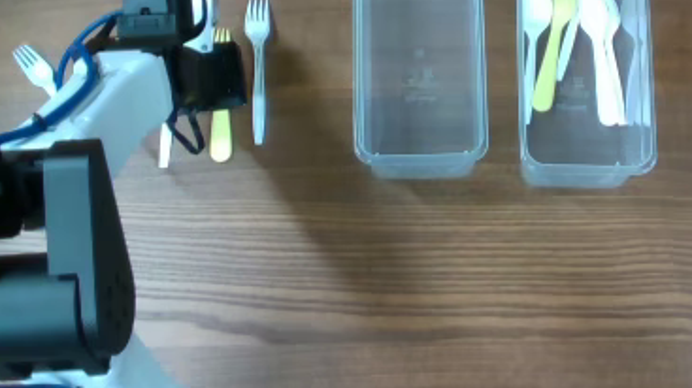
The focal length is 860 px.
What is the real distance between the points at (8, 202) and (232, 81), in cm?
36.5
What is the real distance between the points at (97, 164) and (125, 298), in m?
0.09
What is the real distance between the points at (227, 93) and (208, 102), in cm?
2.1
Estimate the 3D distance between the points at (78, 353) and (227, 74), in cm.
41.6
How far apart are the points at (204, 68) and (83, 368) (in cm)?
36.5
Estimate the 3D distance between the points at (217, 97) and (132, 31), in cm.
14.1
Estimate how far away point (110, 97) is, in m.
0.57
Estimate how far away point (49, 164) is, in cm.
47.4
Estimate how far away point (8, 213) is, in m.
0.51
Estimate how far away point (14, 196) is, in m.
0.51
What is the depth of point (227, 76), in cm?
85.5
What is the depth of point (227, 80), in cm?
85.6
